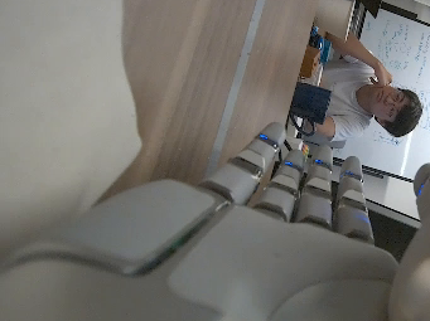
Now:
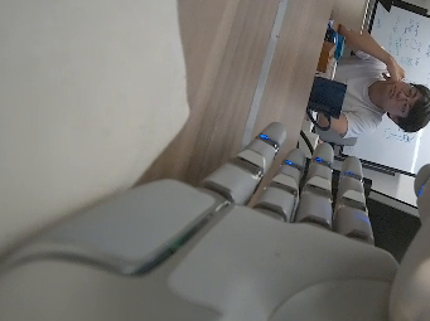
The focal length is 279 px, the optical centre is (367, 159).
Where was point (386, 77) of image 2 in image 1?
[373, 81]
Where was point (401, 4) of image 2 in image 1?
[391, 8]
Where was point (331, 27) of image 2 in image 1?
[315, 33]
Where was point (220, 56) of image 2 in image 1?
[181, 81]
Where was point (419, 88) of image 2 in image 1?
[406, 93]
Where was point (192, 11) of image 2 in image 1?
[146, 46]
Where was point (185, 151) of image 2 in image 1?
[144, 176]
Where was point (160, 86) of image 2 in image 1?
[101, 131]
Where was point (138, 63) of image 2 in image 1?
[72, 117]
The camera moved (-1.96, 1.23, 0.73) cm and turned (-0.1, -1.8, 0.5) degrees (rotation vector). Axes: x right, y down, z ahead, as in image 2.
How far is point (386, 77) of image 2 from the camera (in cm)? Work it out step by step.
In image 1: (373, 81)
Lens distortion: small, but non-square pixels can throw off triangulation
Depth ≈ 140.4 cm
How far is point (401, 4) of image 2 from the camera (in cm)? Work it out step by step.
In image 1: (391, 8)
Lens distortion: small, but non-square pixels can throw off triangulation
Depth ≈ 218.1 cm
